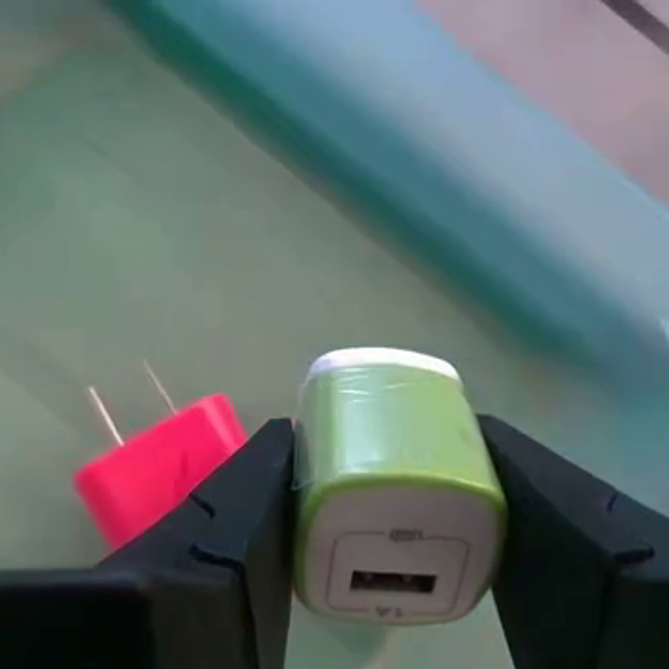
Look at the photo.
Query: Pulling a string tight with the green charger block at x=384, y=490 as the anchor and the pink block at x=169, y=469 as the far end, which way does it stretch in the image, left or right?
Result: left
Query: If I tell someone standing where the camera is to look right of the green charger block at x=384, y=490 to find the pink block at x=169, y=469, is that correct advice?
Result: no
